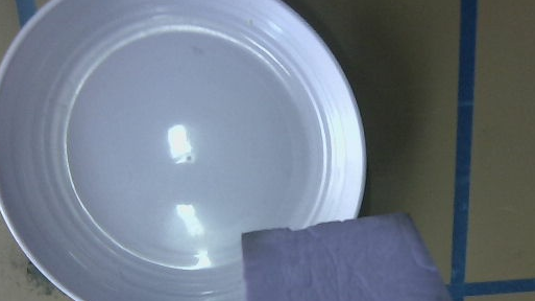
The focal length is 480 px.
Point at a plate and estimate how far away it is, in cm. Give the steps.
Location: (172, 115)
Edges: (38, 267), (297, 15)
Span in pixels = sqrt((297 - 38)^2 + (267 - 15)^2) = 361 px
Real span: about 19.4 cm
Distance = focal length * real span / span in pixels = 480 * 19.4 / 361 = 25.8 cm
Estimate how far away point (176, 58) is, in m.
0.262
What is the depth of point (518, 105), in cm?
28.9
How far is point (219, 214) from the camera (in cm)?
29.0
